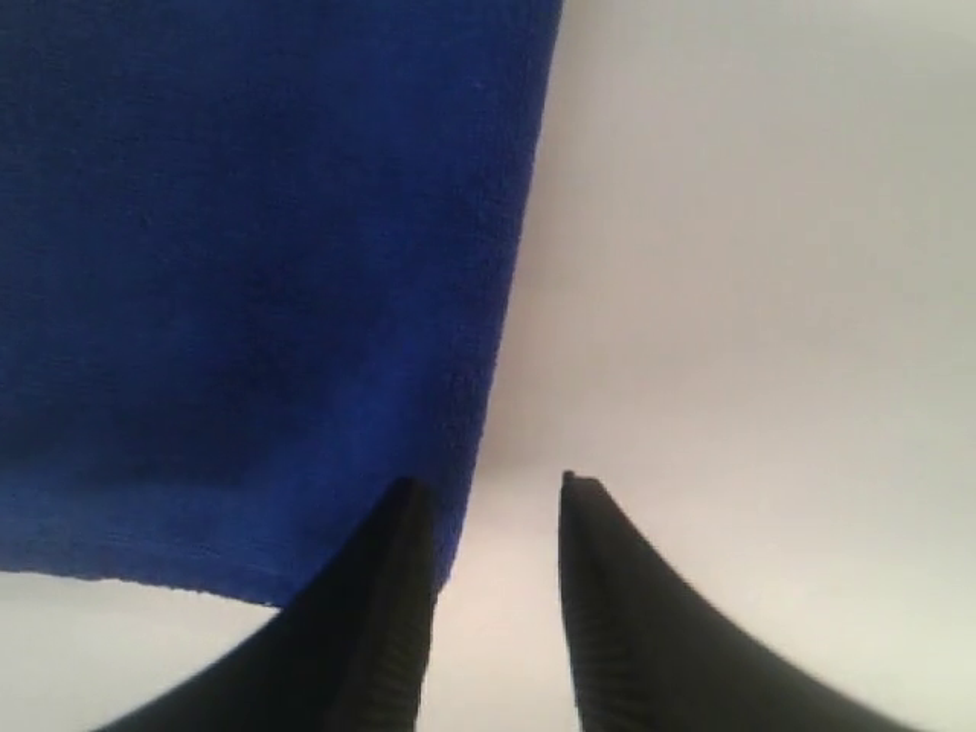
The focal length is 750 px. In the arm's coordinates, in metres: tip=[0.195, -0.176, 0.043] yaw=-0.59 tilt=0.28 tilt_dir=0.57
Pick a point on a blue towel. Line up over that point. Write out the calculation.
Blue towel: at (263, 197)
Spot straight below the gripper: (480, 487)
Offset right in the image ≈ -0.038 m
Offset up in the image ≈ 0.054 m
Image right, in the arm's axes = (cos(yaw), sin(yaw)) = (cos(-0.59), sin(-0.59)) = (0.831, -0.556)
Image up, in the arm's axes = (-sin(yaw), cos(yaw)) = (0.556, 0.831)
Move = offset right * image right + offset up * image up = -0.038 * (0.831, -0.556) + 0.054 * (0.556, 0.831) = (-0.002, 0.066) m
Goal = tip + move = (0.195, -0.176) + (-0.002, 0.066) = (0.193, -0.110) m
Length of the move = sqrt((-0.002)^2 + 0.066^2) = 0.066 m
Lined up already (within 0.02 m)? 0.066 >= 0.02, so no
